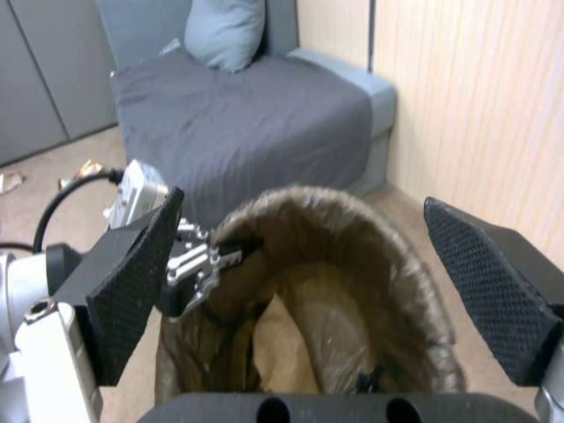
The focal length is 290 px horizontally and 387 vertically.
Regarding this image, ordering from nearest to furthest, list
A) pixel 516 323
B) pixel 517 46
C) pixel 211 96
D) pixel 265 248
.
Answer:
pixel 516 323 → pixel 265 248 → pixel 517 46 → pixel 211 96

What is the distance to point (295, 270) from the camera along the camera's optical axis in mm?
389

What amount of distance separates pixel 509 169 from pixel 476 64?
0.676 feet

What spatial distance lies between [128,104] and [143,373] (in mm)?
743

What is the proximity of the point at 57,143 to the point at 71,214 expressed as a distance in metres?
0.71

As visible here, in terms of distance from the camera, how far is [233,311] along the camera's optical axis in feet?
1.25

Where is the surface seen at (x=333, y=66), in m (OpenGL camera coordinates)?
(0.179, 0.388, -1.029)

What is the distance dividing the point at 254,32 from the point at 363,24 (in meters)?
0.44

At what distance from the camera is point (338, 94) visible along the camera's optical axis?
85.3 cm

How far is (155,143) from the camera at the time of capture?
0.81 metres

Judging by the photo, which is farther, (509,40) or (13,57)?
(13,57)

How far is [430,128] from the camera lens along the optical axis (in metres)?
0.85

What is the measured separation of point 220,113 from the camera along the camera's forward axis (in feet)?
2.93

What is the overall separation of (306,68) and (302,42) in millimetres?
243

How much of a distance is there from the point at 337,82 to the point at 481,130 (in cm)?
41.2

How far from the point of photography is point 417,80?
840 millimetres

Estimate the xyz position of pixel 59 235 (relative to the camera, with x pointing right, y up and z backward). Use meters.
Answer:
(-0.901, -0.072, -1.153)

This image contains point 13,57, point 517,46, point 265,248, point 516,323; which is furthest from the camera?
point 13,57

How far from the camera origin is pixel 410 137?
920 mm

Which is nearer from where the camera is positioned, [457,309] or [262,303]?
[262,303]

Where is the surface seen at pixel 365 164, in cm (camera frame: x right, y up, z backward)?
(24.8, 10.7, -87.4)

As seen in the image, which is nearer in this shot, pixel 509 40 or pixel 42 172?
pixel 509 40

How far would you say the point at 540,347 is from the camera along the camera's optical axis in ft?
0.23
